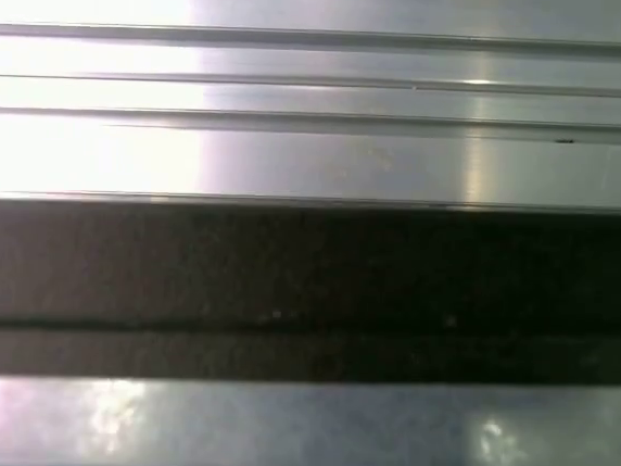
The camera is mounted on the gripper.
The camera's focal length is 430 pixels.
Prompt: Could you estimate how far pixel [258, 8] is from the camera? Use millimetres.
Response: around 201 millimetres

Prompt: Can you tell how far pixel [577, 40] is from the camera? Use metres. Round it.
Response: around 0.20 metres

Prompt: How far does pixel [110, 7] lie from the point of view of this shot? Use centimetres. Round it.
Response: around 20 centimetres

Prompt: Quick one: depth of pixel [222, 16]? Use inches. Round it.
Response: around 8 inches

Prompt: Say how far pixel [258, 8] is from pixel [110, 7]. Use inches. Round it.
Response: around 3 inches

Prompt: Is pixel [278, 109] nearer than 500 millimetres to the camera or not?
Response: yes

